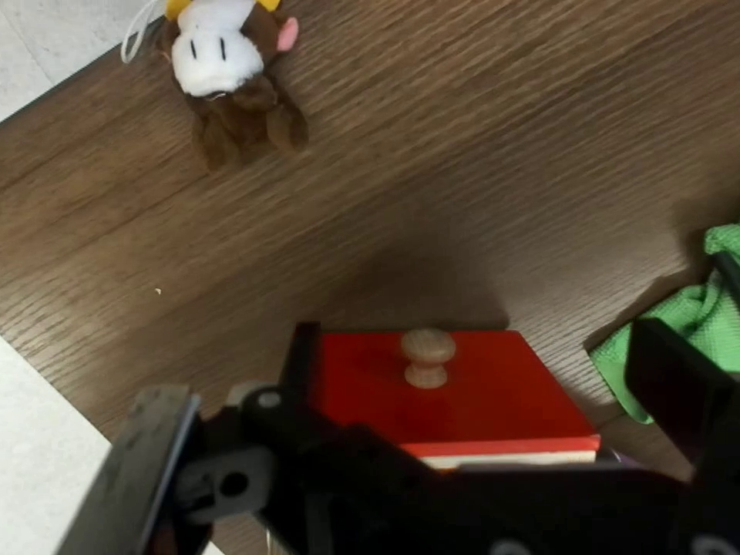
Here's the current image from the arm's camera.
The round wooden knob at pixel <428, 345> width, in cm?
1.9 centimeters

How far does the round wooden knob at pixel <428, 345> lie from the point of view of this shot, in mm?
233 millimeters

